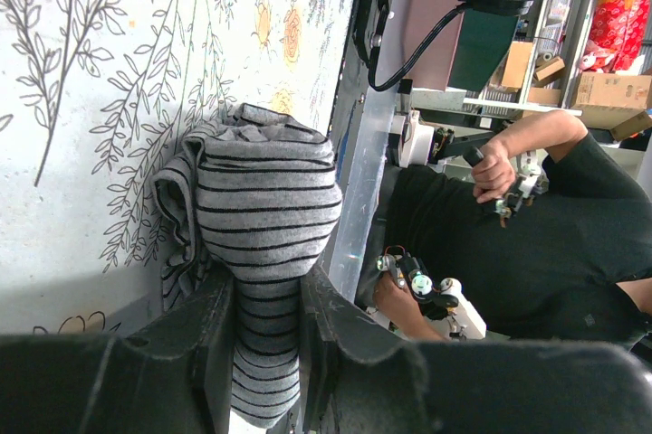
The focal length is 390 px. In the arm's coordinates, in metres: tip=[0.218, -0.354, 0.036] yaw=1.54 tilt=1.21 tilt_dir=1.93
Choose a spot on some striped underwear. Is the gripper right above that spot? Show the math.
Striped underwear: pixel (247, 193)
Spot straight below the gripper: (206, 254)
Offset right in the image ≈ -0.020 m (measured parallel to the ground, though from here the point appears right of the landing spot)
Offset up in the image ≈ 0.040 m
Image right, in the arm's axes = (cos(yaw), sin(yaw)) = (cos(1.54), sin(1.54)) = (0.031, 1.000)
Image up, in the arm's axes = (-sin(yaw), cos(yaw)) = (-1.000, 0.031)
Move = offset right × image right + offset up × image up = -0.020 × (0.031, 1.000) + 0.040 × (-1.000, 0.031) = (-0.041, -0.019) m
Target = tip + move = (0.218, -0.354) + (-0.041, -0.019) = (0.177, -0.373) m
Length of the move = √((-0.041)² + (-0.019)²) = 0.045 m
Lined up (within 0.02 m)? 0.045 ≥ 0.02, so no
